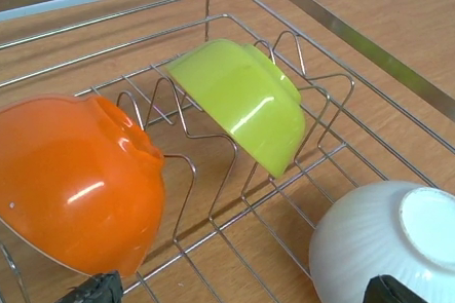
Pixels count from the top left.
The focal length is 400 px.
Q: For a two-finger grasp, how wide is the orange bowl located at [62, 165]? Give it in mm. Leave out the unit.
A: 103
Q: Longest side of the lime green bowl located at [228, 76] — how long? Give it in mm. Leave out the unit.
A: 93
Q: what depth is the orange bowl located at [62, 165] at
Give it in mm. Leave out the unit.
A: 184
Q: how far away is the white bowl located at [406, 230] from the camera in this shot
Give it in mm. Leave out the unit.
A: 225
